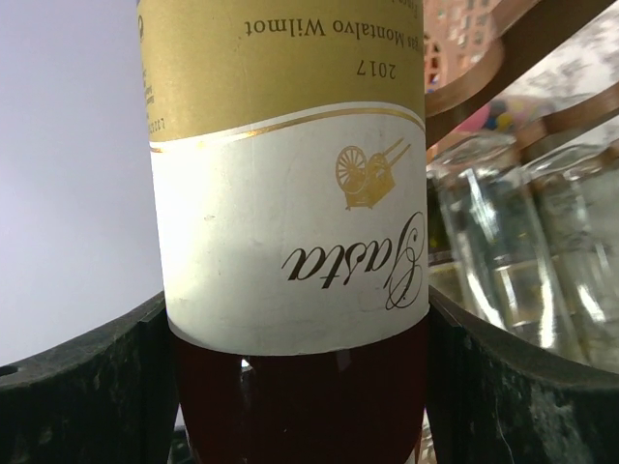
The spot at (162, 335) lies at roughly 10.9 centimeters from the camera.
As far as I can tell, the spot at (525, 355) is 7.8 centimeters from the camera.
The z-distance from the camera to the spot at (338, 254) is 8.3 centimeters.
A string stretched from the spot at (338, 254) to the spot at (366, 378) would measure 2.7 centimeters.
